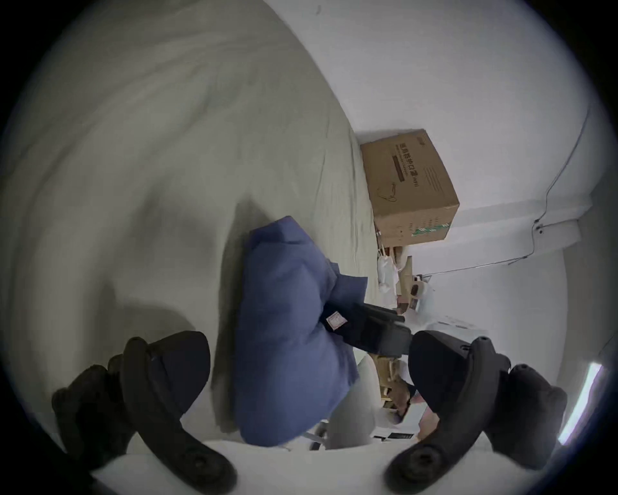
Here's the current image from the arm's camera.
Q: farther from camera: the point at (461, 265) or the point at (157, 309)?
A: The point at (461, 265)
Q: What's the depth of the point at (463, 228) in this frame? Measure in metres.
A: 1.799 meters
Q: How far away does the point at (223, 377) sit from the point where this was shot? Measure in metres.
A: 0.097 meters
